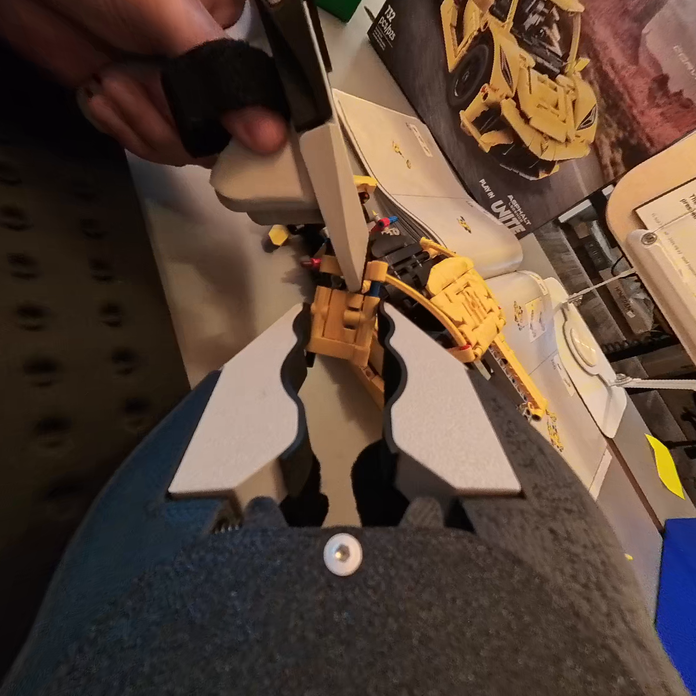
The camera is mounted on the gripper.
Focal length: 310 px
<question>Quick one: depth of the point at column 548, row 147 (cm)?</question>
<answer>37.8 centimeters.</answer>
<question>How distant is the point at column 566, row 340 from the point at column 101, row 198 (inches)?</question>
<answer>20.7 inches.</answer>
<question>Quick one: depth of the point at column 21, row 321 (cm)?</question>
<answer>11.1 centimeters.</answer>
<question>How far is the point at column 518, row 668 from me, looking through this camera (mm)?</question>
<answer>40 millimeters.</answer>
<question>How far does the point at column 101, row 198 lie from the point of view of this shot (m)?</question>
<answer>0.146 meters.</answer>
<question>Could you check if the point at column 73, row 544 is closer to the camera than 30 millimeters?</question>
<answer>No.</answer>
